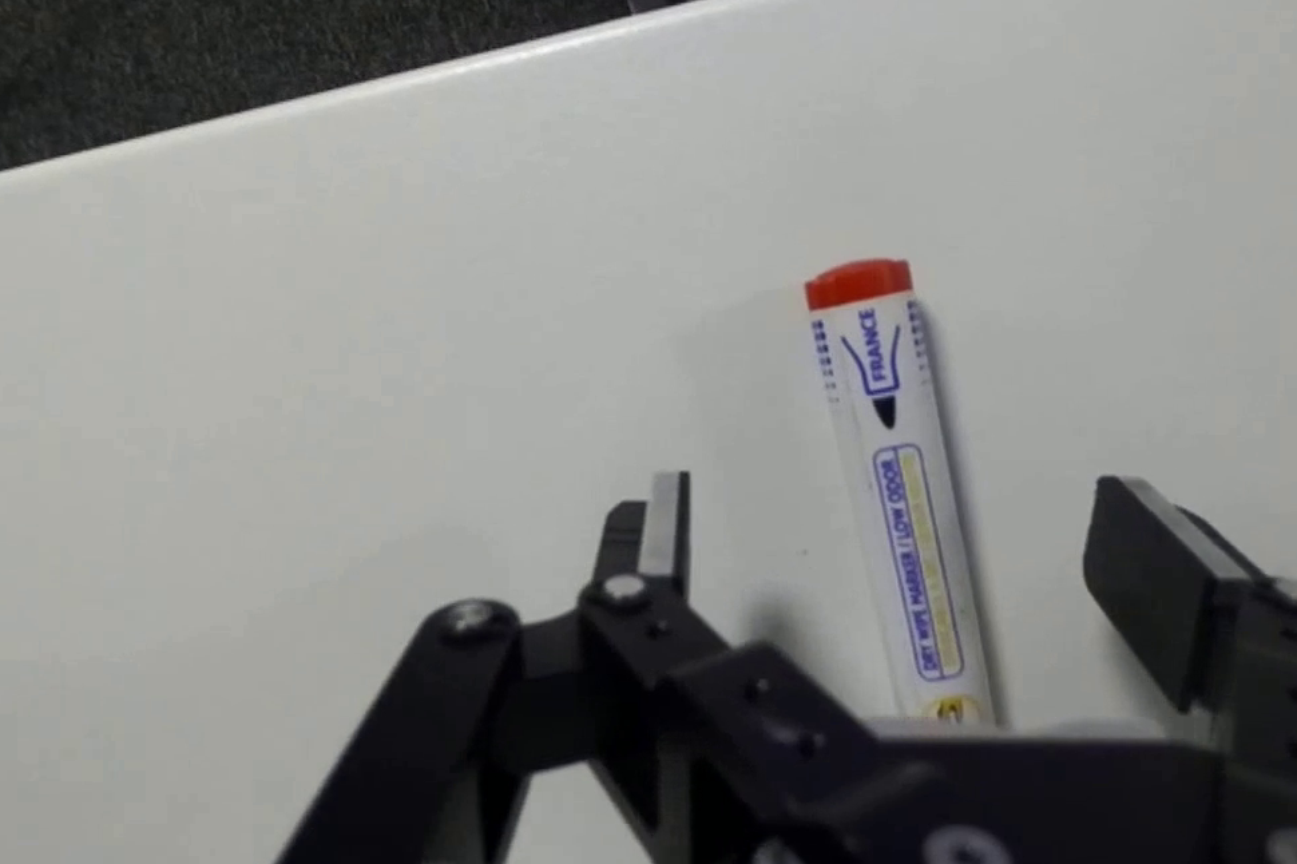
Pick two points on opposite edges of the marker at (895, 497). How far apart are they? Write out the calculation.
Physical size: about 1.9 cm
Opposite edges: (853, 506), (953, 487)
Apparent size = sqrt((953 - 853)^2 + (506 - 487)^2) = 102 px
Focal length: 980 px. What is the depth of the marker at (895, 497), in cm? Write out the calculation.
Distance from the camera = focal length * physical size / apparent size = 980 * 1.9 / 102 = 18.3 cm
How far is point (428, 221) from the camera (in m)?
0.198
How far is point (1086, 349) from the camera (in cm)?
19.0
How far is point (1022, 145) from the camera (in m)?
0.187
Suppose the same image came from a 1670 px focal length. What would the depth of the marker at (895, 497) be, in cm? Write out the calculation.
Distance from the camera = focal length * physical size / apparent size = 1670 * 1.9 / 102 = 31.1 cm
